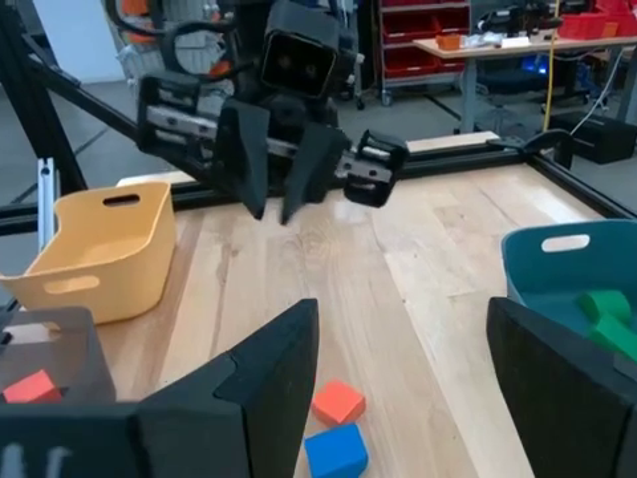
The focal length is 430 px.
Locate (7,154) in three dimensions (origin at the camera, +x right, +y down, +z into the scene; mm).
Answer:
(-2418, -659, 3568)

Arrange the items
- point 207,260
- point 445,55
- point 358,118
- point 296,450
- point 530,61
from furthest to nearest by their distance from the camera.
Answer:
point 358,118
point 530,61
point 445,55
point 207,260
point 296,450

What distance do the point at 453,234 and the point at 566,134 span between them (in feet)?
1.12

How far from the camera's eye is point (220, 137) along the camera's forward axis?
0.903 ft

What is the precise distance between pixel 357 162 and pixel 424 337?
0.595ft

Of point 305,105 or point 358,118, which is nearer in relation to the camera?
point 305,105

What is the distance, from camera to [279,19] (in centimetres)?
26.4

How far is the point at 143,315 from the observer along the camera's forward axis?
469 millimetres

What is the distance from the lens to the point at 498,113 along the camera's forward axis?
3.45 metres

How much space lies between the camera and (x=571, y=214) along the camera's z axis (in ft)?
1.81

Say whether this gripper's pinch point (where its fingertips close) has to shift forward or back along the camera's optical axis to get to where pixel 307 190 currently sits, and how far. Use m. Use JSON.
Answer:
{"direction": "forward", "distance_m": 0.166}

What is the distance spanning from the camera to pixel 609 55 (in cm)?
339.6

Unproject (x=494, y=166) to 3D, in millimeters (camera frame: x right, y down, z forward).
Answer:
(305, -125, 716)

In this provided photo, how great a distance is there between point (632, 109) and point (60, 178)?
3670mm

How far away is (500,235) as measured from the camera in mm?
527

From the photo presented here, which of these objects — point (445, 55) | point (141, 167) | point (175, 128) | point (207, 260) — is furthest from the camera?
point (141, 167)

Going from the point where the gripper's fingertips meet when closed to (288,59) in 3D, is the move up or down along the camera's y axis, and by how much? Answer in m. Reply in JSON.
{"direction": "up", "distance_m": 0.133}

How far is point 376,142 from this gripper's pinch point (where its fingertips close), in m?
0.22

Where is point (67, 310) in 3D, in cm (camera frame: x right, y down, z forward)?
(-19.5, 5.5, 35.2)

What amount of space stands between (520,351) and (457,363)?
30.2 centimetres

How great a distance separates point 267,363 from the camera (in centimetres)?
7.1

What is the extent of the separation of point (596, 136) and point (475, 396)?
308.8cm

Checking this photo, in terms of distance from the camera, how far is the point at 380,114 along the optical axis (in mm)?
4000

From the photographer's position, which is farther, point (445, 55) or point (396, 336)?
point (445, 55)

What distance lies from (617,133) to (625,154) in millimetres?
186

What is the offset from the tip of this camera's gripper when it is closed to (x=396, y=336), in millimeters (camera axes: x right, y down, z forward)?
(53, 73, 290)

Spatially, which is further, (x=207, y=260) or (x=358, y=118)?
(x=358, y=118)
